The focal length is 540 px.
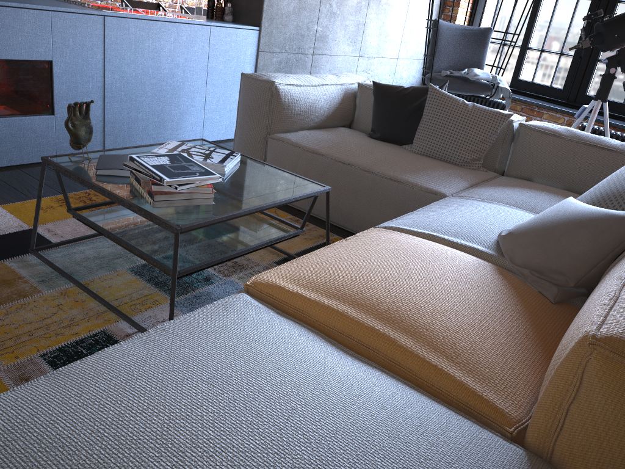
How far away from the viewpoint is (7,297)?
1.81m

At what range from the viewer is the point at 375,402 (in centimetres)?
103

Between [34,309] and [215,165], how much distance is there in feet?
2.65

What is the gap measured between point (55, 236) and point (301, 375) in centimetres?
163

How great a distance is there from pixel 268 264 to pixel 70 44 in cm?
174

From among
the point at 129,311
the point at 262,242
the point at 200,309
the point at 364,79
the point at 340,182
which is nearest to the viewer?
the point at 200,309

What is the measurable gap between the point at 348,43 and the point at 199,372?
14.5 ft

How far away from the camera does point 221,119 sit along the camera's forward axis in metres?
4.04

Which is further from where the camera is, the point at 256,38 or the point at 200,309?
the point at 256,38

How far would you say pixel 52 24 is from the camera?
285cm

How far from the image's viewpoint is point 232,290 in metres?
2.08

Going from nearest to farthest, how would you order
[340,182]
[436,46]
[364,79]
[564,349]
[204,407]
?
[204,407]
[564,349]
[340,182]
[364,79]
[436,46]

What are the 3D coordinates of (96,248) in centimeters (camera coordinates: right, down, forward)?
(-89, 4, 222)

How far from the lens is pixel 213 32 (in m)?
3.70

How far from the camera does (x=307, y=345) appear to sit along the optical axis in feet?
3.93

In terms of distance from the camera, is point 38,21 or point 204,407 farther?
point 38,21

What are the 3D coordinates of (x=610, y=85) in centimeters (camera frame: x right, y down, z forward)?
(218, -112, 397)

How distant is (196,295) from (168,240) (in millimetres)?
231

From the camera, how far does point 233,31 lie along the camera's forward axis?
3.83 meters

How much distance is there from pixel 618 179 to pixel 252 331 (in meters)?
1.46

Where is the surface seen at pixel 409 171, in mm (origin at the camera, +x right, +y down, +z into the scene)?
(478, -325, 2659)

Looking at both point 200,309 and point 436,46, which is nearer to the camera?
point 200,309

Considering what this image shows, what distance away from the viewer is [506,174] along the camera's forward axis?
301cm
